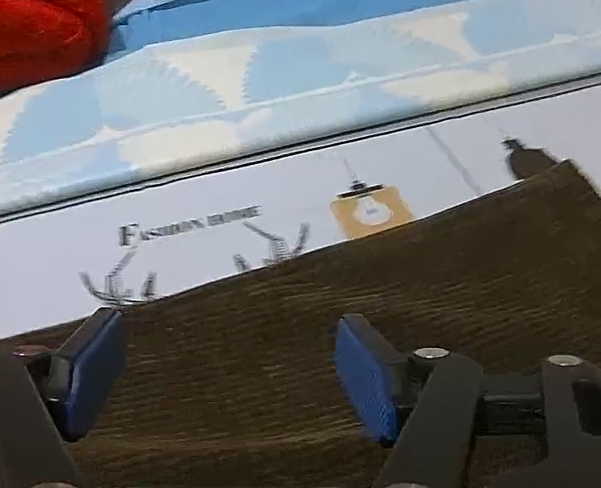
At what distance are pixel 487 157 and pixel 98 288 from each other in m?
0.359

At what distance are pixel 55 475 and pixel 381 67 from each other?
2.186 ft

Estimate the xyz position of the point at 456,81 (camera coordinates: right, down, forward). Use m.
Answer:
(0.173, -0.173, 0.629)

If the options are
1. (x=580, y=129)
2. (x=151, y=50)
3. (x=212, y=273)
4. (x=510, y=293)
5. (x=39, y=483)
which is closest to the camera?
(x=39, y=483)

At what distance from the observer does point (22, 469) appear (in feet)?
0.201

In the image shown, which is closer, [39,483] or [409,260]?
[39,483]

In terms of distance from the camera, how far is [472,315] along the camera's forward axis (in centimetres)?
38.7

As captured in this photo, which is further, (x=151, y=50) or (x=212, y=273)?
(x=151, y=50)

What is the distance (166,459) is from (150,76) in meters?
0.510

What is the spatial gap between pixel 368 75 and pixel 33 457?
0.647 m

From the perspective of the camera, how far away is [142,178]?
1.845ft

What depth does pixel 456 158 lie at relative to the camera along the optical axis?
1.771ft

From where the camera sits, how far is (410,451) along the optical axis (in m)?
0.071

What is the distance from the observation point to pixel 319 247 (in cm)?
47.0

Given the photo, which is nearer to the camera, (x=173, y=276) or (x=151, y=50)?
(x=173, y=276)

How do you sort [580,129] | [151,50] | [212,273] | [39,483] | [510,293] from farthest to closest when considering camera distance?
[151,50] → [580,129] → [212,273] → [510,293] → [39,483]

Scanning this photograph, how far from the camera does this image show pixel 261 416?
348 millimetres

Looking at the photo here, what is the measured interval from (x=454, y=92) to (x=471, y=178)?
0.144 metres

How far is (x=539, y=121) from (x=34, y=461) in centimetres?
59.3

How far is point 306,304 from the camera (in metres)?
0.406

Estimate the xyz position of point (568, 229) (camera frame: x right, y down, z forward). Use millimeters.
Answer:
(209, -7, 437)

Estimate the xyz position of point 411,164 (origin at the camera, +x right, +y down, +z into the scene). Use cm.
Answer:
(10.1, -7.1, 53.9)

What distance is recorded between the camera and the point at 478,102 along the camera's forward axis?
606 millimetres
